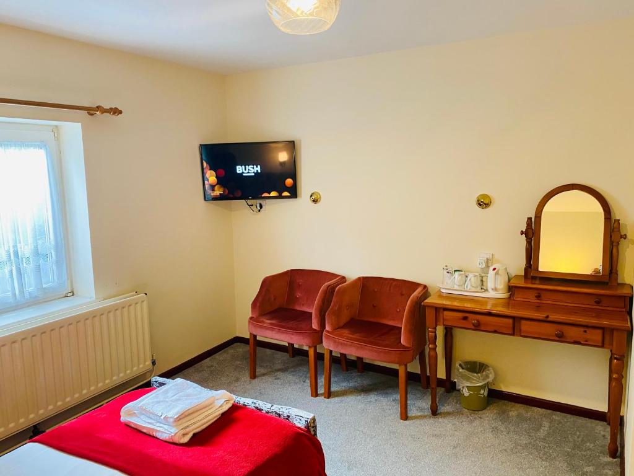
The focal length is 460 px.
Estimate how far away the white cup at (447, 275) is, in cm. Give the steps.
Opposite edges: (447, 266), (447, 288)
True size ≈ 14.9 cm
Size in pixels = 288 - 266 = 22 px
Distance = focal length * true size / size in pixels = 460 * 14.9 / 22 = 311.5 cm
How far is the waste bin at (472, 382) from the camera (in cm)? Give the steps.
Opposite edges: (475, 360), (475, 411)
True size ≈ 33.3 cm
Size in pixels = 411 - 360 = 51 px
Distance = focal length * true size / size in pixels = 460 * 33.3 / 51 = 300.4 cm
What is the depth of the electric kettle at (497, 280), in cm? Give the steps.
Opposite edges: (497, 263), (497, 294)
True size ≈ 19.4 cm
Size in pixels = 294 - 263 = 31 px
Distance = focal length * true size / size in pixels = 460 * 19.4 / 31 = 287.9 cm
